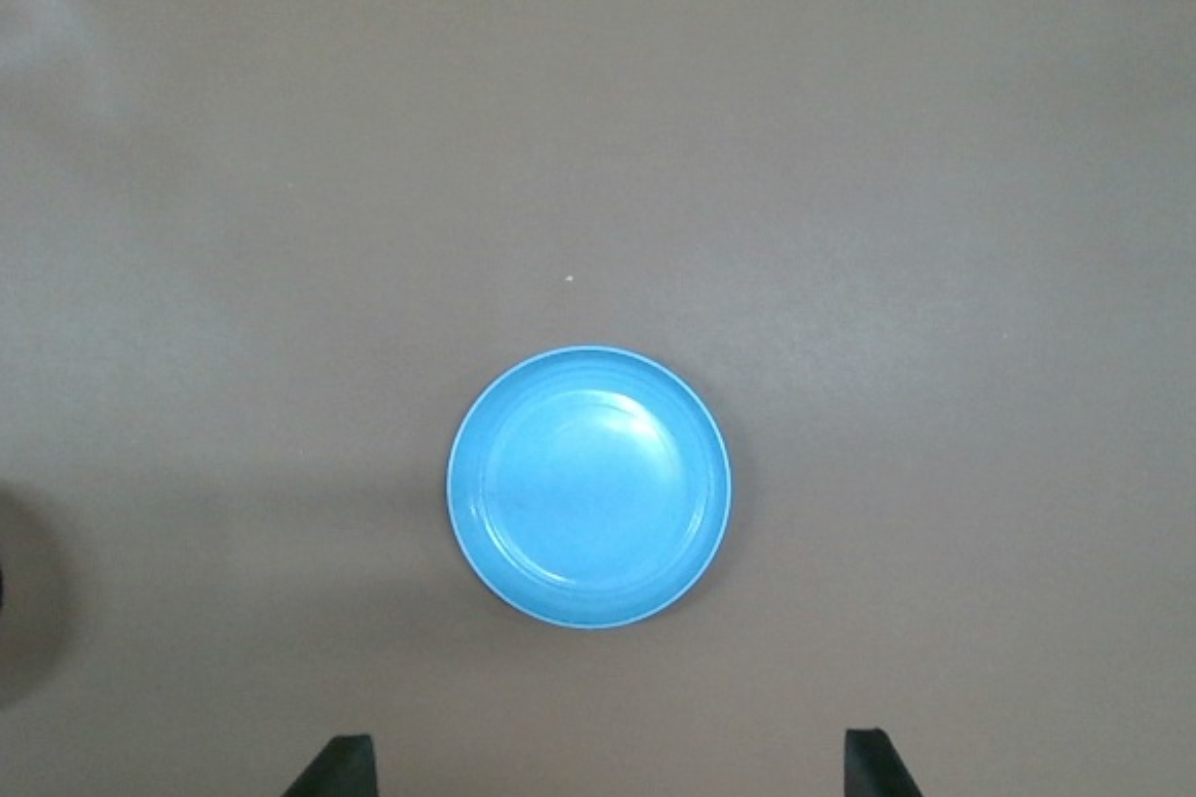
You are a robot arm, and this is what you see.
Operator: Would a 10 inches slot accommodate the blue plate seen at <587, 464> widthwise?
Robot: Yep.
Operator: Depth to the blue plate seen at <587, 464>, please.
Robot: 57.0 centimeters.
